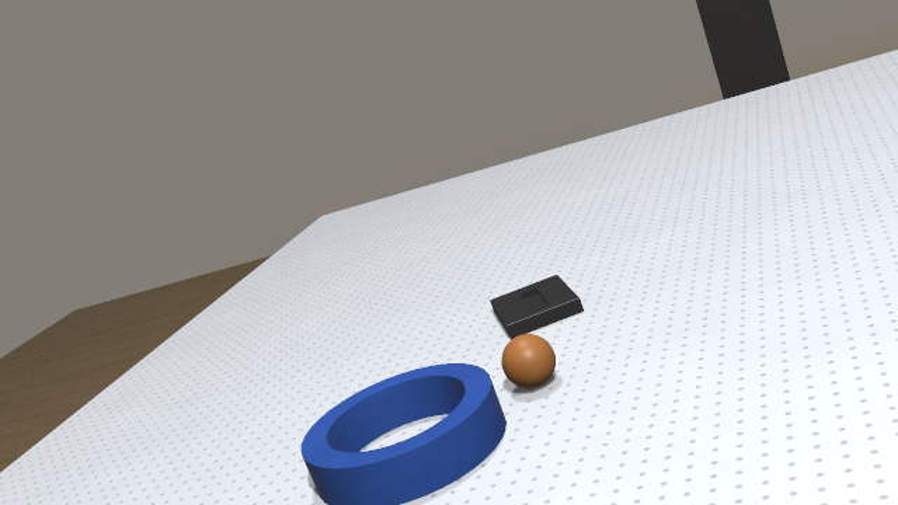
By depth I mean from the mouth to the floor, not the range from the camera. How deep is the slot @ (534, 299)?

Approx. 0.004 m.

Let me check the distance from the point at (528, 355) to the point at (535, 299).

Approx. 0.136 m.

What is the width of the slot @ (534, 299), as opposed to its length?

Approx. 0.012 m.

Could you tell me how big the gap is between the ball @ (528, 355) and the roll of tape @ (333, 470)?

Approx. 0.012 m.

